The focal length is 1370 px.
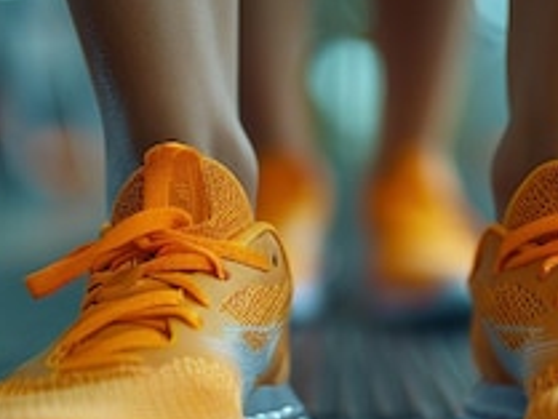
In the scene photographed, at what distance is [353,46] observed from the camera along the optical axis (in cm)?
509

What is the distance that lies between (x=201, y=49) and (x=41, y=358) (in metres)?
0.18

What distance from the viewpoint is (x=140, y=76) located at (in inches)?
28.4

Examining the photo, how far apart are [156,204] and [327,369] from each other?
52 centimetres

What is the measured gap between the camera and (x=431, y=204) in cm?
143

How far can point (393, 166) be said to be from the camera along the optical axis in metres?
1.47

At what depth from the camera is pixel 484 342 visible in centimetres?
84

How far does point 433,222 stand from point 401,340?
14 centimetres

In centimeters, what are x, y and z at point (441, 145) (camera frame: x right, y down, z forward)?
(19, -7, 155)

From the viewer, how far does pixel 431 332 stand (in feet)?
4.62

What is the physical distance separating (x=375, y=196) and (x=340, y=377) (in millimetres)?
387

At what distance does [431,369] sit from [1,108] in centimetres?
456

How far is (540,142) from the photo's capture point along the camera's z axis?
0.78m

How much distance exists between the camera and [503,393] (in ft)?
2.70

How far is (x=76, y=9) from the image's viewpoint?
2.42 ft

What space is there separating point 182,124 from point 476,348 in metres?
0.26

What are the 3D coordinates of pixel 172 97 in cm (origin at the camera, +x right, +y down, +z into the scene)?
(-6, -6, 73)

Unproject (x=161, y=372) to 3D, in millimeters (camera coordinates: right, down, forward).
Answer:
(-55, 76, 643)
